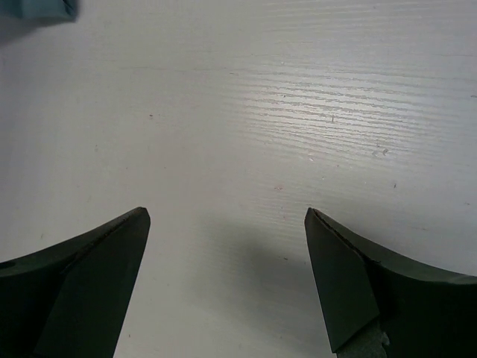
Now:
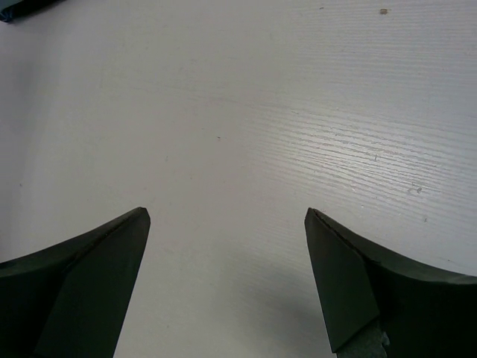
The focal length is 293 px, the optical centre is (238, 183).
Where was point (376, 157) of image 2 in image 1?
[333, 118]
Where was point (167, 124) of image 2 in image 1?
[90, 106]
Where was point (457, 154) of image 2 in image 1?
[425, 104]
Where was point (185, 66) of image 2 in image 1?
[99, 30]
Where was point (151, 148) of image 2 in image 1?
[77, 138]
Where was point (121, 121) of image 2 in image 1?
[38, 108]
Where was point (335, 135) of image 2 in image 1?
[283, 96]
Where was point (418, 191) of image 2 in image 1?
[384, 153]
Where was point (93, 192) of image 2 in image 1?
[22, 196]
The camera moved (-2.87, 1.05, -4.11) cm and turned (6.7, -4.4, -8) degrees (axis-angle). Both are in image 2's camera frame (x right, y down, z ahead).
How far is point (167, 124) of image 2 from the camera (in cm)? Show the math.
Match in image 1: (90, 106)
Lens distortion: small
Corrected for the turn = (90, 106) rotated by (-6.7, 4.4, 8) degrees = (130, 127)
Shift in x = 130 - 167 = -37 px
Pixels from centre = 130 - 238 = -108 px
Depth = (focal length × move right - pixels from centre × move ahead) / shift = (293 × (-2.87) - (-108) × (-4.11)) / (-37) = (-840.91 - 443.88) / (-37) = -1284.79 / (-37) = 34.7 cm
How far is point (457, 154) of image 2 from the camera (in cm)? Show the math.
Match in image 1: (425, 104)
Lens distortion: small
Corrected for the turn = (425, 104) rotated by (-6.7, 4.4, 8) degrees = (461, 165)
Shift in y = 165 - 154 = 11 px
Pixels from centre = 165 - 183 = -18 px
Depth = (focal length × move down - pixels from centre × move ahead) / shift = (293 × 1.05 - (-18) × (-4.11)) / 11 = (307.65 - 73.98) / 11 = 233.67 / 11 = 21.2 cm
